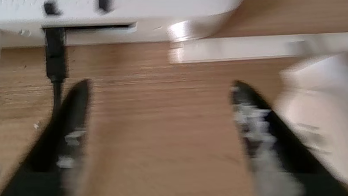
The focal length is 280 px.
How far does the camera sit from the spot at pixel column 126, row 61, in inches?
About 7.4 inches.

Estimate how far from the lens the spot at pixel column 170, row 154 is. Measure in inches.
About 7.1 inches.

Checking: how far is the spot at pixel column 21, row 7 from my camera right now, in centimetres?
About 14.5 centimetres.

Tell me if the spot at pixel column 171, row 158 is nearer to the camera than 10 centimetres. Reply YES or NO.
NO.

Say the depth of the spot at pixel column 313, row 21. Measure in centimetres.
About 22.6 centimetres.

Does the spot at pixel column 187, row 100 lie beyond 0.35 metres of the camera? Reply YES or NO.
NO.

